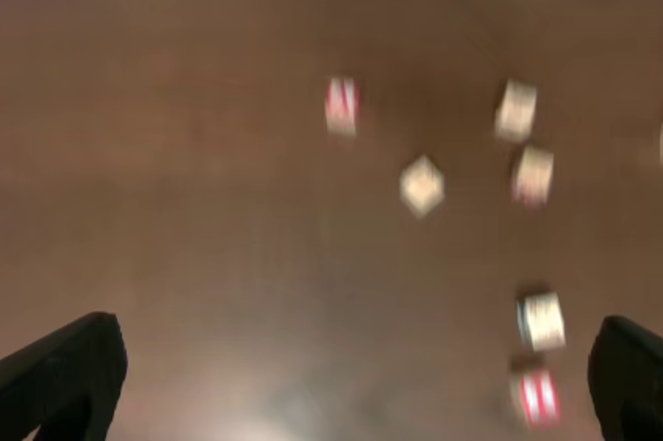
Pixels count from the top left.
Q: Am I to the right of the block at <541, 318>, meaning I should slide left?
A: no
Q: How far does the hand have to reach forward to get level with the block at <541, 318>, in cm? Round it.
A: 27 centimeters
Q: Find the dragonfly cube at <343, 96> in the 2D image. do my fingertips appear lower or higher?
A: lower
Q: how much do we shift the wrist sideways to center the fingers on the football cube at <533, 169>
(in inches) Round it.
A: 7 inches to the right
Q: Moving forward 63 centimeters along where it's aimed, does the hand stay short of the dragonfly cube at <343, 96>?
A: no
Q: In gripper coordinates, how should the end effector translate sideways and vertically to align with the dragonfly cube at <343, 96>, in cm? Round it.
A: 1 centimeter to the left, then 9 centimeters down
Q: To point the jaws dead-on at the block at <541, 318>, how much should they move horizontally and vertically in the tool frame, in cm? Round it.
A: 17 centimeters to the right; 25 centimeters down
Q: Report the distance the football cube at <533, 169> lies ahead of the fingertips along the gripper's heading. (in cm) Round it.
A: 38 centimeters
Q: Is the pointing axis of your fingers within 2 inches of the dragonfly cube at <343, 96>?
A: no
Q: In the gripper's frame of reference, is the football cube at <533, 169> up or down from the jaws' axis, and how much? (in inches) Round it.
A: 6 inches down
